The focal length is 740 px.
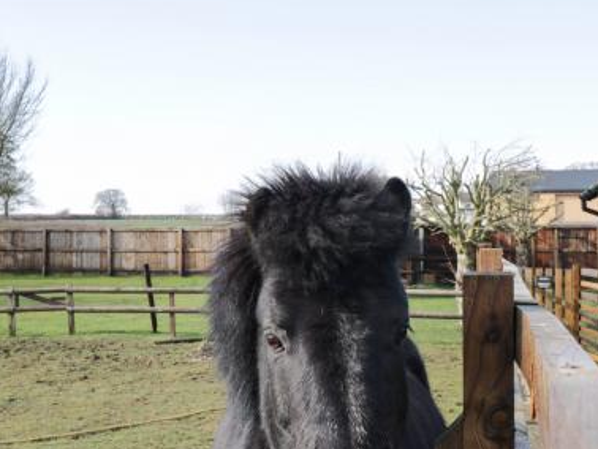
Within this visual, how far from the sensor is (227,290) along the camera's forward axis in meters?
2.20

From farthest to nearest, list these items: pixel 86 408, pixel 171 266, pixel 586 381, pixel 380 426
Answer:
1. pixel 171 266
2. pixel 86 408
3. pixel 380 426
4. pixel 586 381

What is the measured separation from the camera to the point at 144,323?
17.5 meters

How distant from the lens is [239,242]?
2.21m

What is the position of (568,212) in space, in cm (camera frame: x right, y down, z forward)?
(1831, -77, 5100)

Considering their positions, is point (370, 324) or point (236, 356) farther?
point (236, 356)

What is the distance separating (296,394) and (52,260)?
3306cm

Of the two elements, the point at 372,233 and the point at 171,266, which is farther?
the point at 171,266

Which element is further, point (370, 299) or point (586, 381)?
point (370, 299)

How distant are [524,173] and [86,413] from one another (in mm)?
31251

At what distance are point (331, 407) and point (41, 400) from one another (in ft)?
28.5

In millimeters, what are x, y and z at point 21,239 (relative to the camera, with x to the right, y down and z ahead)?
(-12546, 692, 32984)

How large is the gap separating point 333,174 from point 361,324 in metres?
0.53

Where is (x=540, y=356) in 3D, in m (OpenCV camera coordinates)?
(0.42, 0.23, 1.29)

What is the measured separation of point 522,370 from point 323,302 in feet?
1.65

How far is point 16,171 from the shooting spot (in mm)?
39810

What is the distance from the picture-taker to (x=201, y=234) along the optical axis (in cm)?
3066

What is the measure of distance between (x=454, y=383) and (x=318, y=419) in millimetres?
8989

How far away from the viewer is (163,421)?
8.44 metres

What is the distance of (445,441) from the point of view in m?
1.54

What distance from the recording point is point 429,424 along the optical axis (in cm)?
287

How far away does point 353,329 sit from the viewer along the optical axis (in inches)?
71.1

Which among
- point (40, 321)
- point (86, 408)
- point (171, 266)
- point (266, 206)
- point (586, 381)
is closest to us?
point (586, 381)
